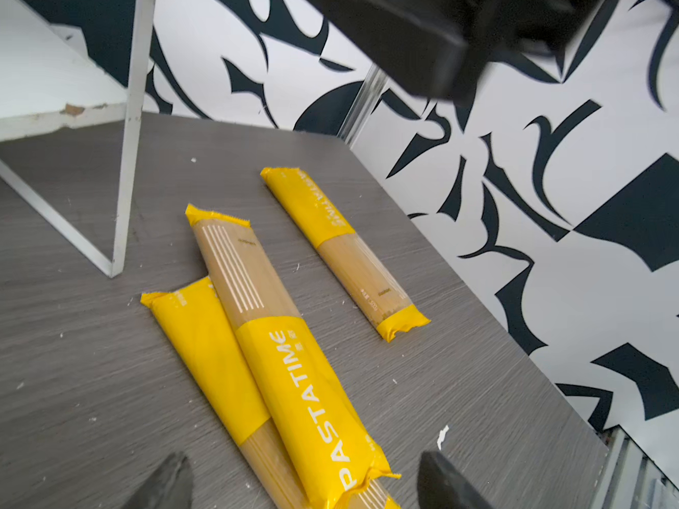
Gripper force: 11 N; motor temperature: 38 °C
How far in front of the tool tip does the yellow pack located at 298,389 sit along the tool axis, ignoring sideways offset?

14.6 cm

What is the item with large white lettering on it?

A pack of pasta

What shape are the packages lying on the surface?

Long and narrow

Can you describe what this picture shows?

Three yellow packs of pasta with clear sections lie on a grey wood-grain surface, two of them overlapping, with a black and white patterned backdrop behind.

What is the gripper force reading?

11 N

